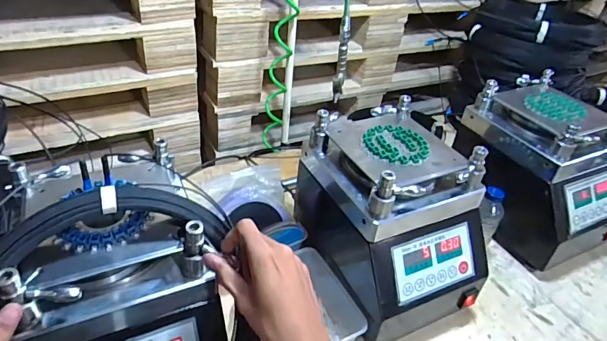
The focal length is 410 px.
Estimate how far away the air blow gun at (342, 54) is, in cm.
86.6
